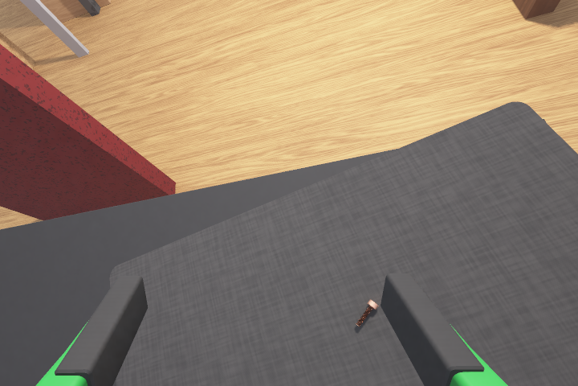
To get my fingers lined up with the bolt, which way and how far do I move sideways? Use a full sentence.
The sideways correction needed to align the end effector with the bolt is 0.105 metres right.
Okay so which is closer to the fingers, the spot at pixel (399, 203) or the spot at pixel (474, 156)? Use a full sentence.
From the fingertips, the nearer of the spot at pixel (399, 203) and the spot at pixel (474, 156) is the spot at pixel (399, 203).
Should the hand be moved left or right to match up with the spot at pixel (420, 166)? Use a full sentence.
Relative to the gripper, the spot at pixel (420, 166) is on the right.
Given the gripper's current pointing direction, how far ahead of the fingertips is the bolt? Use a full sentence.
Along the gripper's pointing direction, the bolt lies ahead of the fingertips by 0.143 metres.
